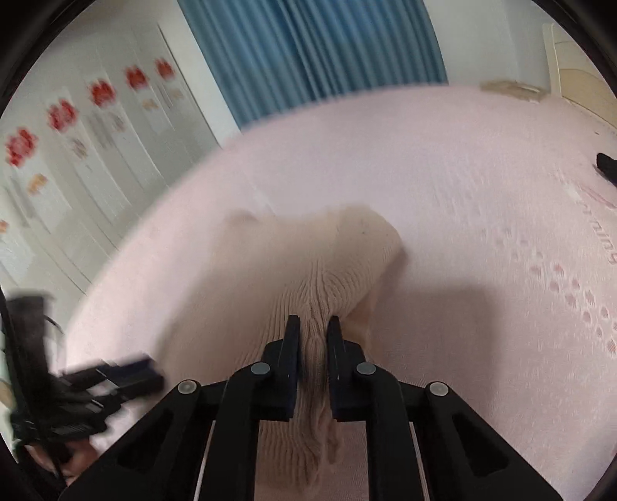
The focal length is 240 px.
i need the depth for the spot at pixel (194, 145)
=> 185.8 cm
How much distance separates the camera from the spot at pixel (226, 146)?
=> 108.1 cm
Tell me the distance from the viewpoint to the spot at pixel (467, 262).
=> 19.1 cm
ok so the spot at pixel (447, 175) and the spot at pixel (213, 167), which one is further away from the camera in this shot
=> the spot at pixel (213, 167)
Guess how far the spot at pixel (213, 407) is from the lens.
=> 6.3 cm
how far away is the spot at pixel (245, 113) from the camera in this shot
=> 180.1 cm
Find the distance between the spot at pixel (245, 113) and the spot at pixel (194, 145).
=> 56.6 cm
